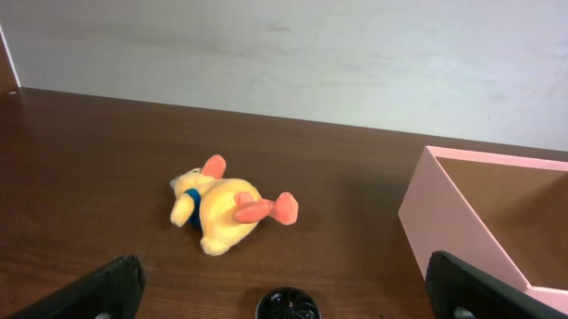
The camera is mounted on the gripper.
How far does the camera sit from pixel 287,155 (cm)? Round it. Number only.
49
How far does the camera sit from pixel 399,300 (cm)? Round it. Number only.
28
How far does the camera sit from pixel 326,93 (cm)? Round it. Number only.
60
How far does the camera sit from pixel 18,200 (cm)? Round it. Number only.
34
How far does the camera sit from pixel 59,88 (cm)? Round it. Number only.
61
